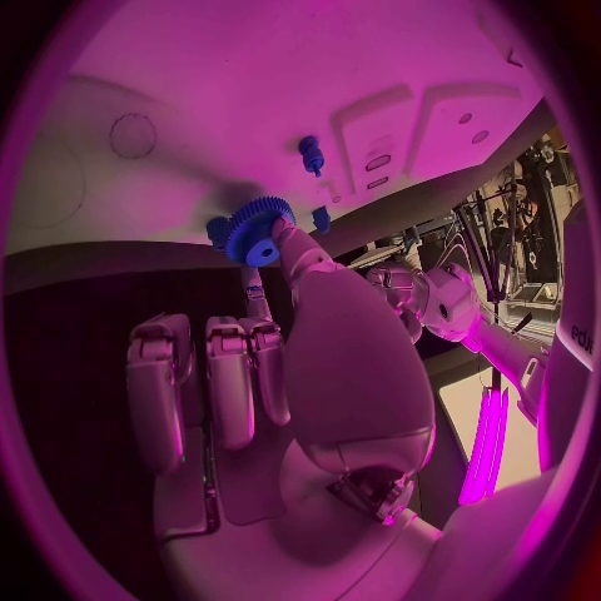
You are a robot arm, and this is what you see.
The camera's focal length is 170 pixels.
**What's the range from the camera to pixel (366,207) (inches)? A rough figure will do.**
9

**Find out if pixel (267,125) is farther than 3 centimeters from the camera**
yep

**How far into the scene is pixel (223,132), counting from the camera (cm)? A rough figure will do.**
7

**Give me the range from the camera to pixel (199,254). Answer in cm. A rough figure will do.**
20

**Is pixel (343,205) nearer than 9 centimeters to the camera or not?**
nope

